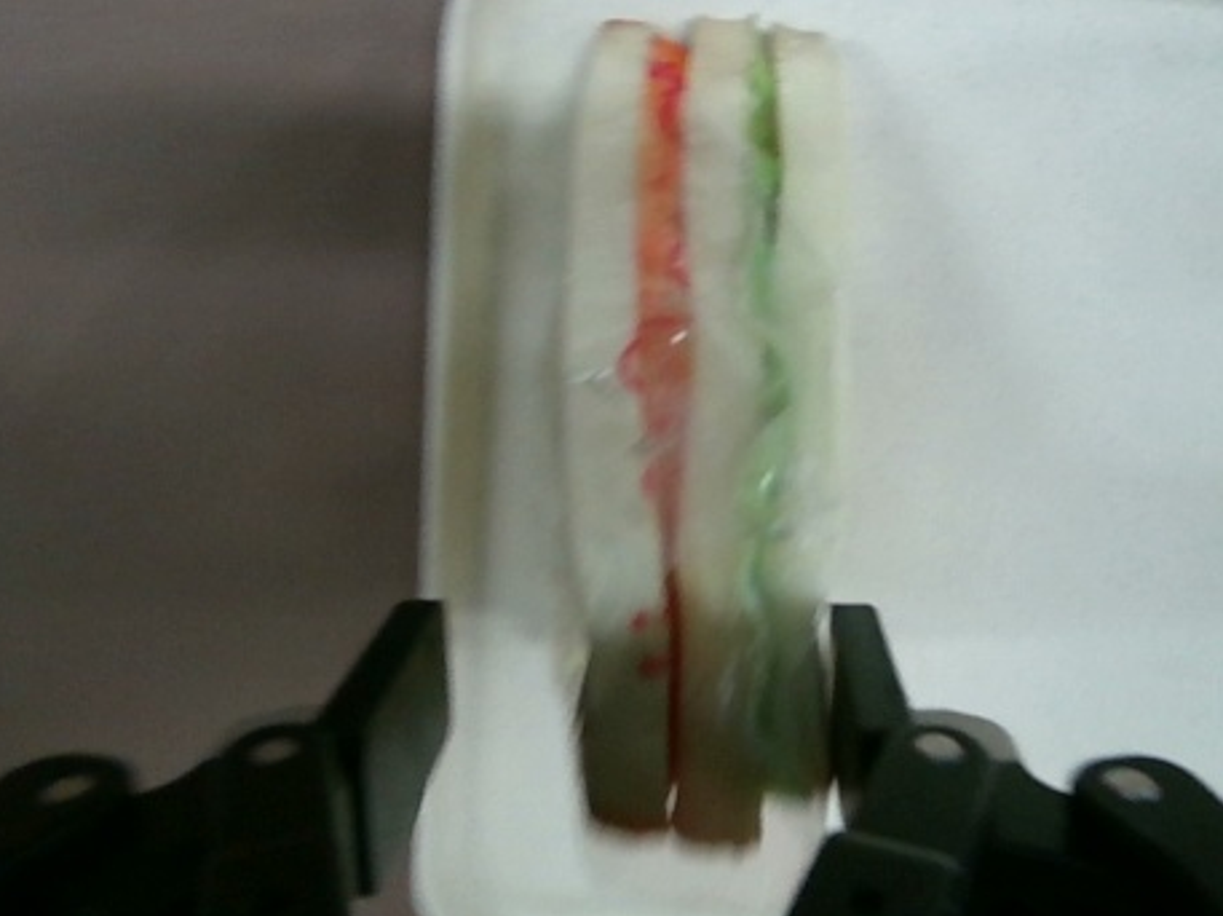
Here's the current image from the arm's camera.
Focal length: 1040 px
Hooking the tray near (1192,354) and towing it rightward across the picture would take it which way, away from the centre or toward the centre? Away from the centre.
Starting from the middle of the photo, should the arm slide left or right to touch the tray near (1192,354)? Right.
